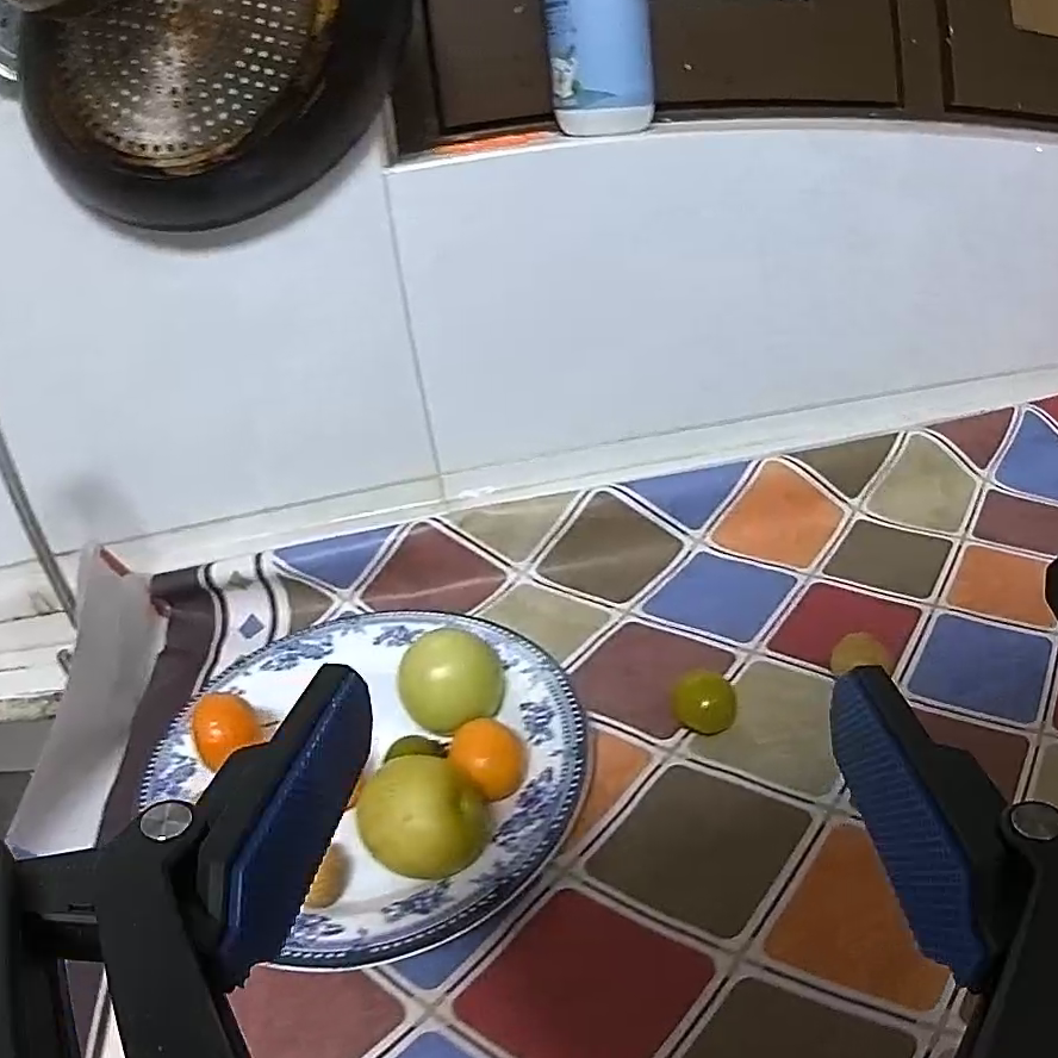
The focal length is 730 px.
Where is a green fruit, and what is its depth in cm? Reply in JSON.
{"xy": [446, 674], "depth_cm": 31.0}
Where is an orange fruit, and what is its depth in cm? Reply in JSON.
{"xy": [486, 751], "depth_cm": 27.9}
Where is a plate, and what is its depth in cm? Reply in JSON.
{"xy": [386, 916], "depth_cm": 22.5}
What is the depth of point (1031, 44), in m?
0.451
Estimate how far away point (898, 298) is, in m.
0.453
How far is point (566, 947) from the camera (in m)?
0.221
